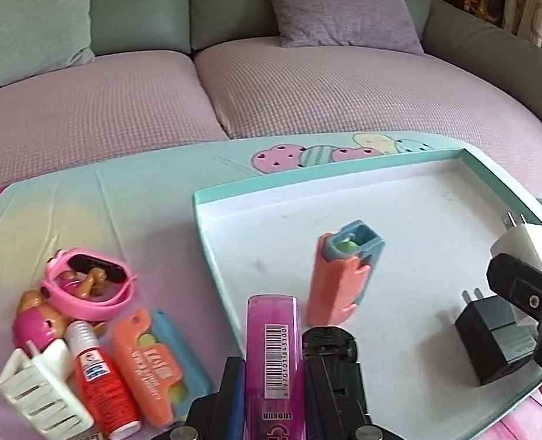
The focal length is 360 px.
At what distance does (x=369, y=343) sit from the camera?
208mm

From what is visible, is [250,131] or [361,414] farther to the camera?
[250,131]

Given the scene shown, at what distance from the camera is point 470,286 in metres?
0.245

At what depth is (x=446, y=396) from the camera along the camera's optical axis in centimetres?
18.1

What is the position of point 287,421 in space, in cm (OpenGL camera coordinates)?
(0.5, -6.0, -9.6)

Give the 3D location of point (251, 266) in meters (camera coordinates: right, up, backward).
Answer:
(-0.014, -0.033, -0.251)

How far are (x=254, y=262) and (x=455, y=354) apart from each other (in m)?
0.155

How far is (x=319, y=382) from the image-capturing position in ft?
0.306

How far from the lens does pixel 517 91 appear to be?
72.9 cm

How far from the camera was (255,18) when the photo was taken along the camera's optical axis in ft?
2.657

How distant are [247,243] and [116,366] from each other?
131 mm

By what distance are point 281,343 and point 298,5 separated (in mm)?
815

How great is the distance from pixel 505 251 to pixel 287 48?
706mm

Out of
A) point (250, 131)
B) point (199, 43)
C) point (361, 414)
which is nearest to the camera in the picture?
point (361, 414)

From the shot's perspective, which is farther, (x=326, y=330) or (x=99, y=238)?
(x=99, y=238)

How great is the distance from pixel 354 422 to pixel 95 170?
350 millimetres

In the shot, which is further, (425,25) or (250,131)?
(425,25)

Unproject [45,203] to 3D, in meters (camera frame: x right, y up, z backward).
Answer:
(-0.217, 0.024, -0.297)

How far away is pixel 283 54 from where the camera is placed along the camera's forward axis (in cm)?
68.0

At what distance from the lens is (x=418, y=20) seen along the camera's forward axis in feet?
3.173

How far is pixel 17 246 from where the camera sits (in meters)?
0.254

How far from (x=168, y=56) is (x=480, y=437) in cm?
86.5

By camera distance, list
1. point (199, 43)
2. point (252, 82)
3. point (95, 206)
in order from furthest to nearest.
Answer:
point (199, 43) > point (252, 82) > point (95, 206)
